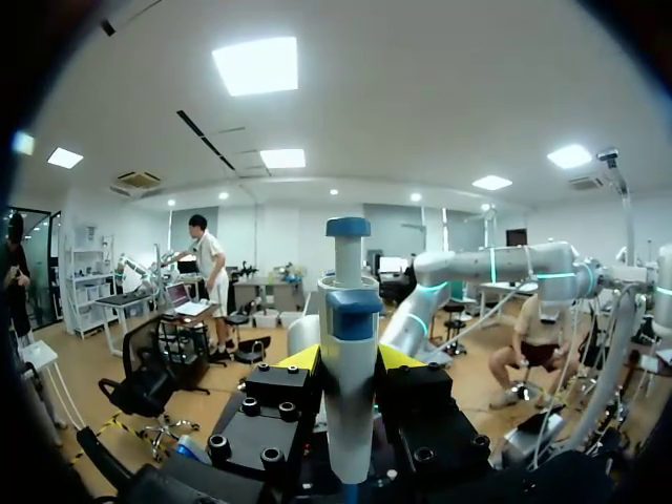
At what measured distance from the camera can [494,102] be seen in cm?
130.0

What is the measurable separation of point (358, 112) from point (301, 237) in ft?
12.120

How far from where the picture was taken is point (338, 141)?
248.8 cm

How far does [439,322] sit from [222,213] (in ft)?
18.020

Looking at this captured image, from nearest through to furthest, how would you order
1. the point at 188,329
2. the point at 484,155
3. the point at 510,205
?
1. the point at 188,329
2. the point at 484,155
3. the point at 510,205

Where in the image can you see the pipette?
[349,421]

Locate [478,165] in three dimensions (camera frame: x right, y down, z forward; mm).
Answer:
(2086, -1540, 2851)

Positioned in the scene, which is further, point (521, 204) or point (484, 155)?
point (521, 204)

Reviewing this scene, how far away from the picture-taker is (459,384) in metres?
1.790

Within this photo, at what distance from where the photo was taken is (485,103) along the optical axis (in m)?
1.359

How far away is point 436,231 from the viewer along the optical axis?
594.2cm

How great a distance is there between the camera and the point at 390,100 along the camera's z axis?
1608mm

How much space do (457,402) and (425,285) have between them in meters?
1.635

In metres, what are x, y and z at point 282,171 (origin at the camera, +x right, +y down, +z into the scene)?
(-1.083, -1.543, 3.466)

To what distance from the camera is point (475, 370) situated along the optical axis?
6.613 ft

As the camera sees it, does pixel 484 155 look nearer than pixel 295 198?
Yes

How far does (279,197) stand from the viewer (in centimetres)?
472.6

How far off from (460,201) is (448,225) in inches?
46.33
